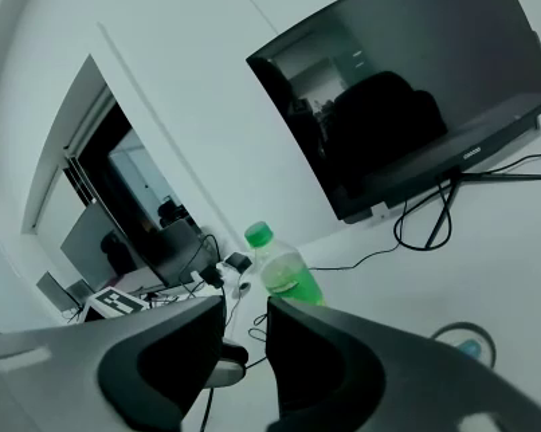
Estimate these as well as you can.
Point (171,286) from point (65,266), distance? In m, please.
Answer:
around 1.634 m
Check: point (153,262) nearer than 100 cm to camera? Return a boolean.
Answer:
true
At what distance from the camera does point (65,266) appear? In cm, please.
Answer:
around 134.0 cm
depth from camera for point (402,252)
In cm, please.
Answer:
around 38.3 cm
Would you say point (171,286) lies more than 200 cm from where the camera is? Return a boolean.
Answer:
false
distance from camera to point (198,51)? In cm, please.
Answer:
around 47.7 cm
